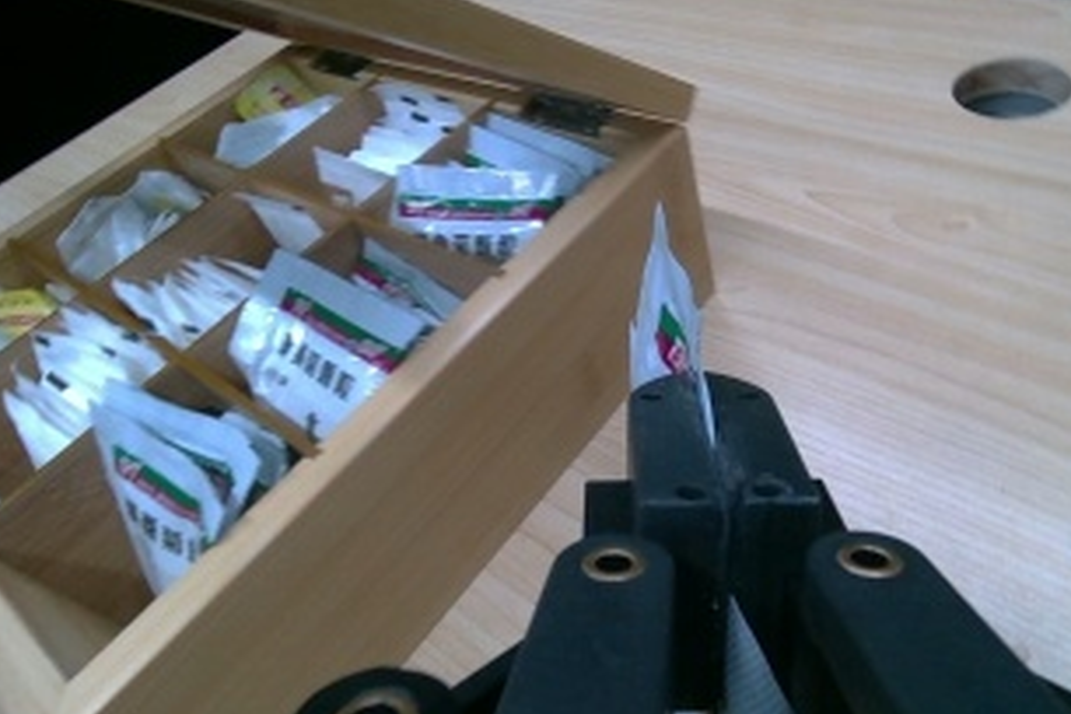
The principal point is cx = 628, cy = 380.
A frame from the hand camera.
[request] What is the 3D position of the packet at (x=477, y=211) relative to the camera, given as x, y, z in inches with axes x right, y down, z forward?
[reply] -1.8, -2.1, 9.3
